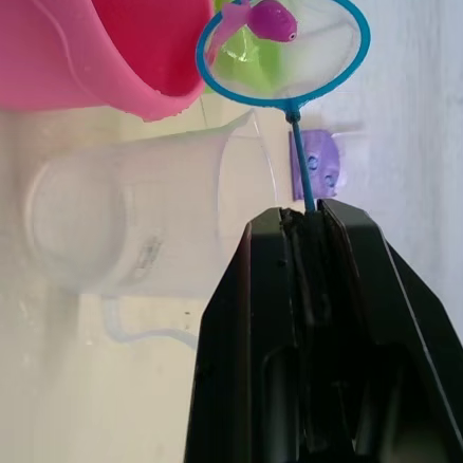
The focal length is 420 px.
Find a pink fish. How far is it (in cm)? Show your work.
Pixel: (269, 19)
Endpoints: (222, 17), (289, 40)
Size in pixels = √((289 - 222)² + (40 - 17)²) = 71 px
True size ≈ 3.1 cm
Depth = focal length × true size / size in pixels = 420 × 3.1 / 71 = 18.3 cm
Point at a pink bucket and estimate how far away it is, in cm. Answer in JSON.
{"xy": [36, 32], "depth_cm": 12.6}
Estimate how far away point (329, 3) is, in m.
0.179
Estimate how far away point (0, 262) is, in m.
0.181
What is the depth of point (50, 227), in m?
0.201
